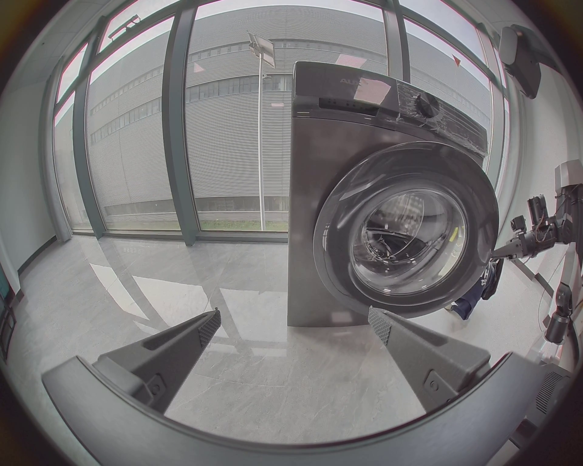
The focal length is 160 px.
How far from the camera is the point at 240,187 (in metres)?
1.075

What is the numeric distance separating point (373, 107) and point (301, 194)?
0.237 m

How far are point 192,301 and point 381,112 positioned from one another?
1.009 m

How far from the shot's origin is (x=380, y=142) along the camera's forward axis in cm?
27.3

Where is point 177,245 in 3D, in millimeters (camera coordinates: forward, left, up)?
(1126, 934, -106)

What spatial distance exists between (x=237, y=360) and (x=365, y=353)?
49.5cm

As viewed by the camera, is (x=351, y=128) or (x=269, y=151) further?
(x=269, y=151)

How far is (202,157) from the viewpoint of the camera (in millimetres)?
966

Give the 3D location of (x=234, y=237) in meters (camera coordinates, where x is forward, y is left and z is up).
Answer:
(1.193, 0.440, -0.034)

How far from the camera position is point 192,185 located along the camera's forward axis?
3.476 feet

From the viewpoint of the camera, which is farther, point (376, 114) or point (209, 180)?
point (209, 180)

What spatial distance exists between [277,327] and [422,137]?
2.611ft

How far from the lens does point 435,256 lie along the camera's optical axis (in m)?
0.407

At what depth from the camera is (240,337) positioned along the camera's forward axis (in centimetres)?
55.6

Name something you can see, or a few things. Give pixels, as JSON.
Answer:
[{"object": "machine", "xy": [388, 200]}]

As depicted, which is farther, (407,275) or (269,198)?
(269,198)

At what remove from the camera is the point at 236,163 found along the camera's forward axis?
0.998 metres

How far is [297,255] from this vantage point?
1.366ft
